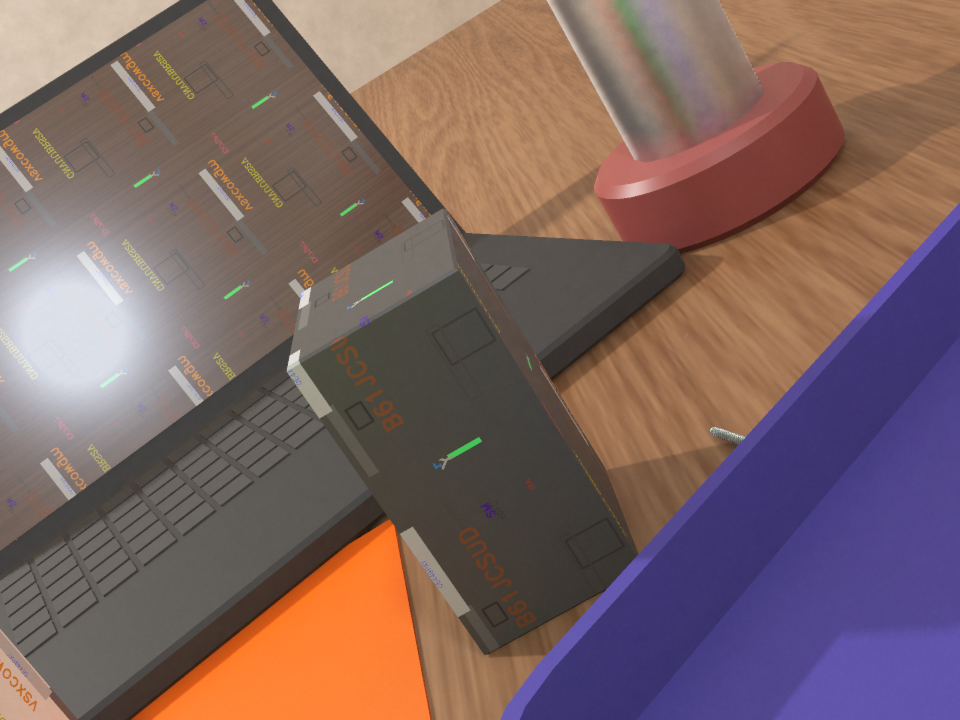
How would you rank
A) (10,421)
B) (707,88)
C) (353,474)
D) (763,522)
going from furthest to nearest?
1. (10,421)
2. (707,88)
3. (353,474)
4. (763,522)

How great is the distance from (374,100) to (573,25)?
0.92 meters

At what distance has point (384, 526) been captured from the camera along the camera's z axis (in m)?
0.46

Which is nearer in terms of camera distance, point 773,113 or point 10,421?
point 773,113

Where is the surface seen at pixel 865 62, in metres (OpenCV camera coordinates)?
(0.182, -0.140, 0.616)

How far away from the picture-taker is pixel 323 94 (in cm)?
70.0

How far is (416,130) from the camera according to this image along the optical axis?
1.11m

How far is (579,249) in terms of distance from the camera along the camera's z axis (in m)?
0.56

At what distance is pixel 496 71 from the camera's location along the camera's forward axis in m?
1.15

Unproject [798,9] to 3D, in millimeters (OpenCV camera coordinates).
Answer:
(187, -206, 767)

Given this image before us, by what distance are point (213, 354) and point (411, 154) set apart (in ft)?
1.37

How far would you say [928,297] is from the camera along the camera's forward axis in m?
0.35

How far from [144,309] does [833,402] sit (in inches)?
16.43

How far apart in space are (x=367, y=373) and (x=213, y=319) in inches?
13.91

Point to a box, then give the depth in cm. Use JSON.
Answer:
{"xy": [459, 433], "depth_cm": 33.3}

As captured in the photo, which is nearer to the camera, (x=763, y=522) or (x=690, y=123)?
(x=763, y=522)

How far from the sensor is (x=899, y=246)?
433mm

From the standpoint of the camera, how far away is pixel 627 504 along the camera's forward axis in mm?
385
